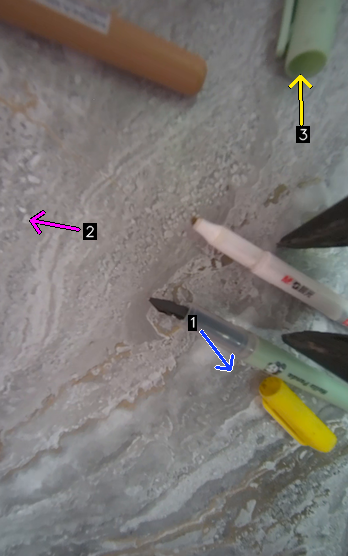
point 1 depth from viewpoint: 10.0cm.
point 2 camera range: 7.9cm.
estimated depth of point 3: 9.3cm.
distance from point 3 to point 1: 12.1cm.
